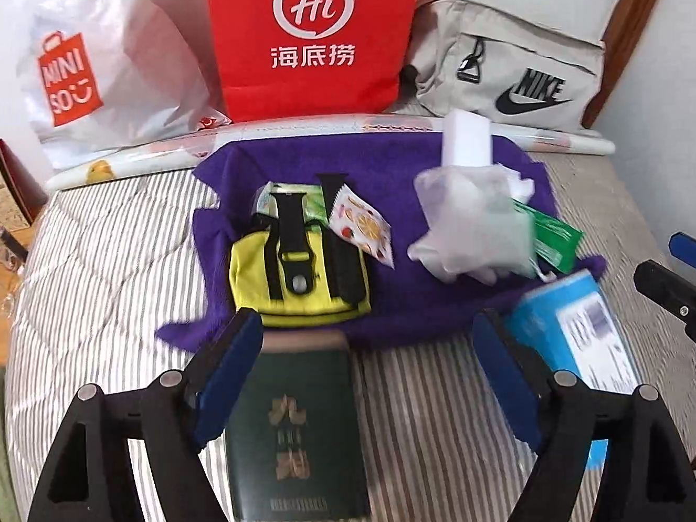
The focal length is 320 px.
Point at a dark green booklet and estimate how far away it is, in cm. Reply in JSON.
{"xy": [297, 429], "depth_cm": 14.9}
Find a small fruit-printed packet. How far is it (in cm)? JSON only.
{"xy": [362, 227], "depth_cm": 26.8}
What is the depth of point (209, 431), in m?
0.062
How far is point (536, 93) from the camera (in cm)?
37.9
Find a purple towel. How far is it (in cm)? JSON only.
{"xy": [247, 177], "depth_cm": 29.9}
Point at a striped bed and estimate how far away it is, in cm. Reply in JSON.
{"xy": [111, 261], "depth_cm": 24.9}
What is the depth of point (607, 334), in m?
0.204
